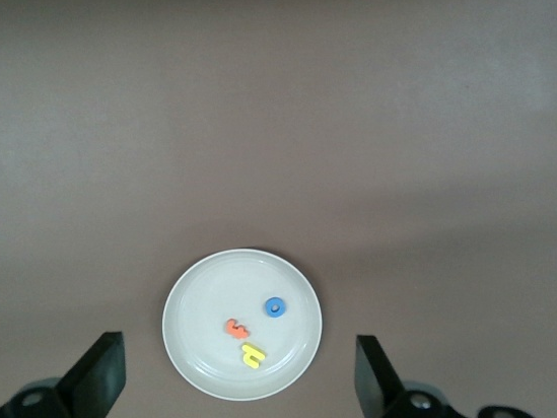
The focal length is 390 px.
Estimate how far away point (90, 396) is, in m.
0.12
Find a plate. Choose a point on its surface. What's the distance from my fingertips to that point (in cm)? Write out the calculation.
Where the fingertips would meet: at (243, 343), depth ~ 16.4 cm
Plate: at (242, 310), depth ~ 50.7 cm
Forward = object depth - fingertip depth = 50.7 - 16.4 = 34.3 cm
Right of the fingertips ~ -2.3 cm
Down from the fingertips ~ 8.3 cm
Straight-line distance = sqrt(forward**2 + right**2 + down**2) = sqrt(34.3**2 + (-2.3)**2 + 8.3**2) = 35.4 cm
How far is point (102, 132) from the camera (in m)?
0.48
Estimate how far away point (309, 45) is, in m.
0.48
